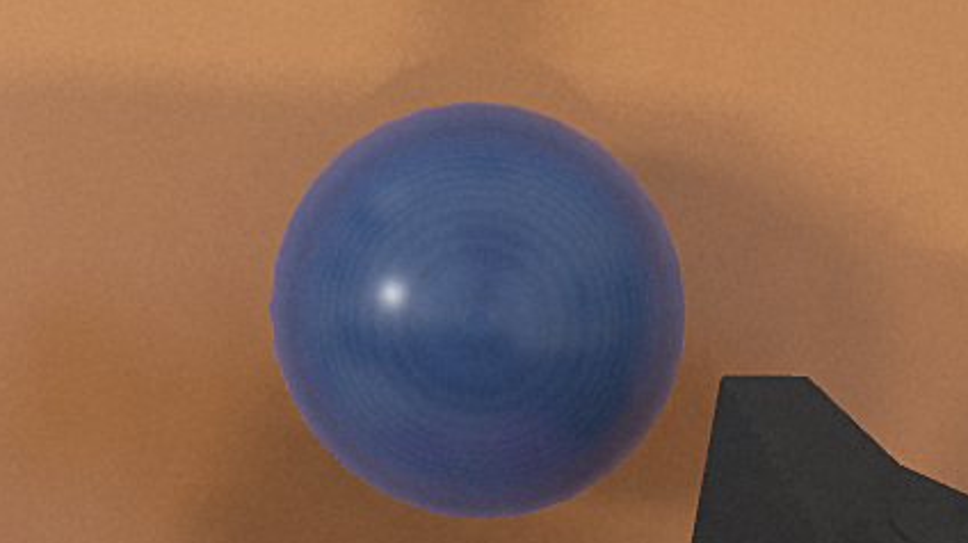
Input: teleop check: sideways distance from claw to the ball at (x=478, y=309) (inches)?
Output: Right 1.0 in.
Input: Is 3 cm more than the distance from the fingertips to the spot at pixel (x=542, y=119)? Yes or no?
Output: No.
